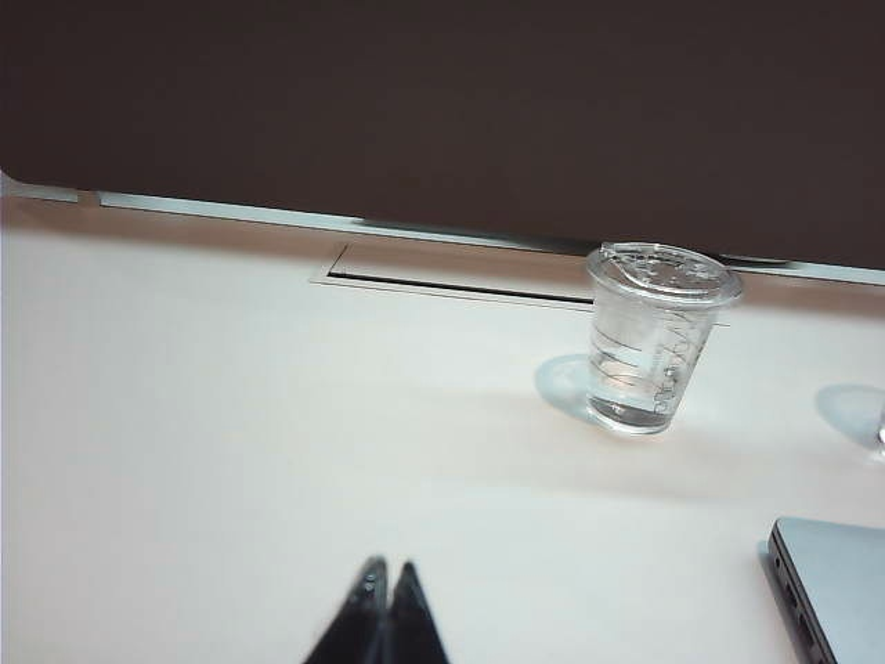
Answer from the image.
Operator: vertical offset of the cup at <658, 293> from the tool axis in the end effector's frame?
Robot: Down 8 centimeters
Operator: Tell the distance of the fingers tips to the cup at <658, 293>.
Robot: Roughly 31 centimeters
